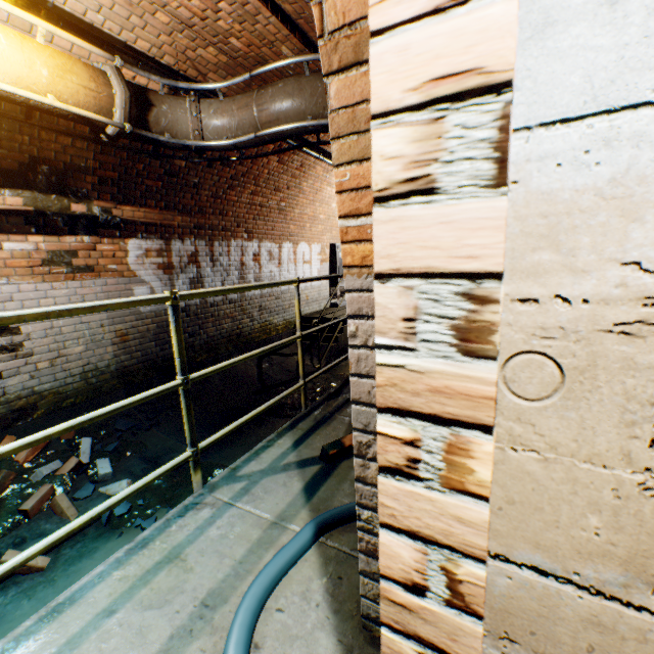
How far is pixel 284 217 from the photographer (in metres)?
7.62

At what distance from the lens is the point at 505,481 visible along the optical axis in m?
0.78

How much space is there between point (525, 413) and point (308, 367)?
647cm

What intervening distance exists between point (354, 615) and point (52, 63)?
3789 millimetres

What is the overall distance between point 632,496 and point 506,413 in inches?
10.6

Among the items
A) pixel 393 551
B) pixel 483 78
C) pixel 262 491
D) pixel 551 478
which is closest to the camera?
pixel 483 78

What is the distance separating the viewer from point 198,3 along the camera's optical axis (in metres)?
3.00

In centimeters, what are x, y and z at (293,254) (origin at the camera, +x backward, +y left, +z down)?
(-828, 84, -182)

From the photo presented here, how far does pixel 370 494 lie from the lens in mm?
1109

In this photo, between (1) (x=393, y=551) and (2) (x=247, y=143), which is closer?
(1) (x=393, y=551)

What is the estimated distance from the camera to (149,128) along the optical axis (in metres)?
3.01

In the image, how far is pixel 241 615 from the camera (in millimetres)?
1232

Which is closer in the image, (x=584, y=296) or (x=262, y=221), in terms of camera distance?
(x=584, y=296)

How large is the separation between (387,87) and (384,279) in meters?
0.26

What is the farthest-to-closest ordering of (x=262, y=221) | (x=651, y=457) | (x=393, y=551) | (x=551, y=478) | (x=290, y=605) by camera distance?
(x=262, y=221) > (x=290, y=605) > (x=551, y=478) > (x=651, y=457) > (x=393, y=551)

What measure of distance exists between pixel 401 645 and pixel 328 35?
1.44 meters

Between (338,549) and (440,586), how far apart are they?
122 centimetres

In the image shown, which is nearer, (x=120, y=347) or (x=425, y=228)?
(x=425, y=228)

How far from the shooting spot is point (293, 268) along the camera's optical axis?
8344 mm

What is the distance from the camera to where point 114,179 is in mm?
4293

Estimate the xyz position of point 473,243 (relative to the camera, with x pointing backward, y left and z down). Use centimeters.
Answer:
(-44, -20, -11)

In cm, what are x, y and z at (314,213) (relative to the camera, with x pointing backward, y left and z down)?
(-857, 33, -299)

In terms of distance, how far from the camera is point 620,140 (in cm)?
57
